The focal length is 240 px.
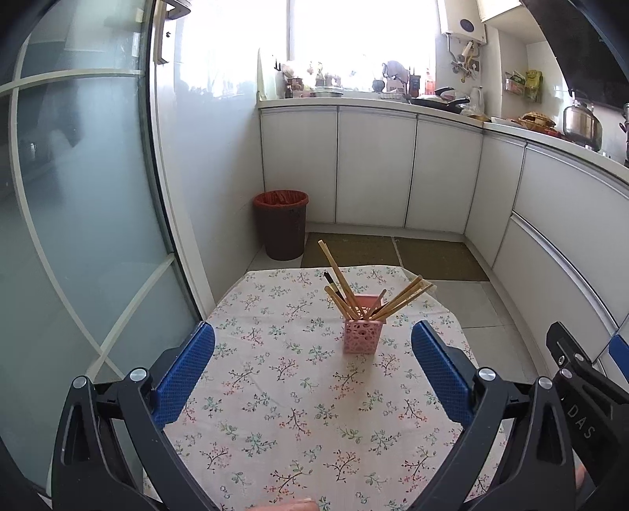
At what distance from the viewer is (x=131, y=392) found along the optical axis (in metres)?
0.054

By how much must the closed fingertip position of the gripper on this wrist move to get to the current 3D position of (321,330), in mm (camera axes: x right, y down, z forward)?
(15, 126, 385)

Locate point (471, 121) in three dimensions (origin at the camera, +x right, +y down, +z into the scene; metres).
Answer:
(0.821, -0.710, 0.920)

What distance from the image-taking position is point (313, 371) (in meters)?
0.427

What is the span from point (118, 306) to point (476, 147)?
154.1cm

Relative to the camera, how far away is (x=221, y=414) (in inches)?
13.25

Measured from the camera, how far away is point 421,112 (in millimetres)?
964

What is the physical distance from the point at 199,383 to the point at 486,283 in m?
1.291

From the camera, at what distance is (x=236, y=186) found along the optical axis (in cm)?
94.8

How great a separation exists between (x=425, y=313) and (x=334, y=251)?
774 mm

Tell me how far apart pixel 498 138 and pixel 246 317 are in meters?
1.312

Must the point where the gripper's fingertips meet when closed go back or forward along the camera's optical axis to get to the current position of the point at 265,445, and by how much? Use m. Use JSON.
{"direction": "forward", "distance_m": 0.165}

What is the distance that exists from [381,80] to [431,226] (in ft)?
3.602

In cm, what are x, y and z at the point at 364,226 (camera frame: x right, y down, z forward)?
(28.7, -17.9, 137.8)

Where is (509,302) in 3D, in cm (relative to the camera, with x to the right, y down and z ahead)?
(88.8, 20.8, 82.6)

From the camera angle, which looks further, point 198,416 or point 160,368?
point 198,416

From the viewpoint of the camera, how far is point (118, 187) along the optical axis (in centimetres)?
27.6

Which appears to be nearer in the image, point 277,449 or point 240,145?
point 277,449

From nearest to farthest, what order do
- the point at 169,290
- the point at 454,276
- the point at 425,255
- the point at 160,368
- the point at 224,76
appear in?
the point at 160,368
the point at 169,290
the point at 224,76
the point at 454,276
the point at 425,255

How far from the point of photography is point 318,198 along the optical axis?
1.308 m

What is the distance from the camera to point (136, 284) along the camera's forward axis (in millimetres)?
335

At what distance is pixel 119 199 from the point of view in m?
0.281

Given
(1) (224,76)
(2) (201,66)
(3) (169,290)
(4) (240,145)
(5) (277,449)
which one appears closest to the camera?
(5) (277,449)

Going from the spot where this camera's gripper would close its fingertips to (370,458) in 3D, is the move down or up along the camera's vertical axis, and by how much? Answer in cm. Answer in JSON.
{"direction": "down", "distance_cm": 28.0}

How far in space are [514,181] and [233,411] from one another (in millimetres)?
1257

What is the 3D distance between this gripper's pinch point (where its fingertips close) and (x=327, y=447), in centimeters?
31.5

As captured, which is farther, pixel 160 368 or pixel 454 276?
pixel 454 276
